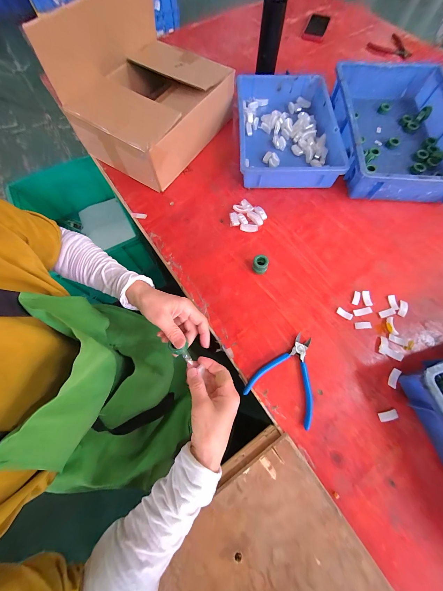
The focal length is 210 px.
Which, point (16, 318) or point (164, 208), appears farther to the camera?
point (164, 208)

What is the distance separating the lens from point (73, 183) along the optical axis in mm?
1015

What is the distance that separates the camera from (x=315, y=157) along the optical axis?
21.47 inches

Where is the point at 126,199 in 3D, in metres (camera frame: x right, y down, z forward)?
(-0.236, -0.239, 0.529)

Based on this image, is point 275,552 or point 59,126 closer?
point 275,552

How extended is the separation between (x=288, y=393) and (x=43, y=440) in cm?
34.8

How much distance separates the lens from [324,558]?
28.8cm

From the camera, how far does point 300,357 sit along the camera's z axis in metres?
0.385

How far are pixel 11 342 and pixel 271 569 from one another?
44.1 centimetres

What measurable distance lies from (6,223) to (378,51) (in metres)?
1.227

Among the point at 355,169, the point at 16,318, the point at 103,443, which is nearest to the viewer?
the point at 16,318

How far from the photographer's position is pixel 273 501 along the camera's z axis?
1.019 ft

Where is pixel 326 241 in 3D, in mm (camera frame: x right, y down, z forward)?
(234, -120, 473)

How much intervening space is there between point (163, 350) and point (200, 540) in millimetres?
292

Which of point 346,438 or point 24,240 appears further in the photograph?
point 346,438

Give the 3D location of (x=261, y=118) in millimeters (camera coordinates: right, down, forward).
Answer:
(113, -503, 602)

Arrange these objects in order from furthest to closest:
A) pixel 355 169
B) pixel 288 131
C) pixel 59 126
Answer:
1. pixel 59 126
2. pixel 288 131
3. pixel 355 169

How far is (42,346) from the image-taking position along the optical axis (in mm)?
264

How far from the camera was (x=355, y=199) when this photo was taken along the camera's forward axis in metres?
0.517

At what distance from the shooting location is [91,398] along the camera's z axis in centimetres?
31.7

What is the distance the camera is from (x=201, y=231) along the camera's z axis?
1.576 ft

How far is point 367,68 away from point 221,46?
540mm

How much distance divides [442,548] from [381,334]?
302 millimetres
